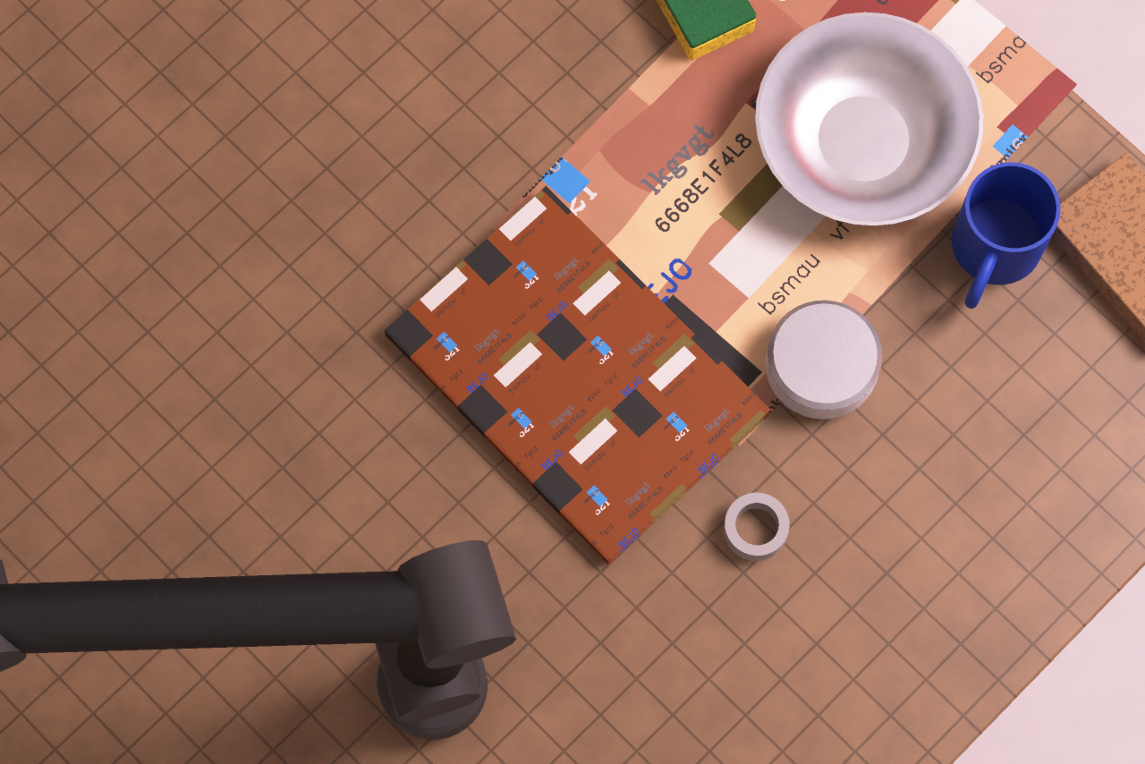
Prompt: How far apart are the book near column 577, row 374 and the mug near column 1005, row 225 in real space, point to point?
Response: From the book near column 577, row 374 to the mug near column 1005, row 225 it is 1.1 feet.

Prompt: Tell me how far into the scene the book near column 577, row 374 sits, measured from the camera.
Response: The camera is separated from the book near column 577, row 374 by 6.7 feet.

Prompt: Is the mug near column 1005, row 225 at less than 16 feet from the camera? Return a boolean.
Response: True

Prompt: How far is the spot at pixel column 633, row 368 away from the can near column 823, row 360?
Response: The real-world distance between the spot at pixel column 633, row 368 and the can near column 823, row 360 is approximately 0.5 feet.

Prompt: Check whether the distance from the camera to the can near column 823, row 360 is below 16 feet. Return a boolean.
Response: True

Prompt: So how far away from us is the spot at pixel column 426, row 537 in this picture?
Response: From the viewpoint of this photo, the spot at pixel column 426, row 537 is 6.7 feet away.

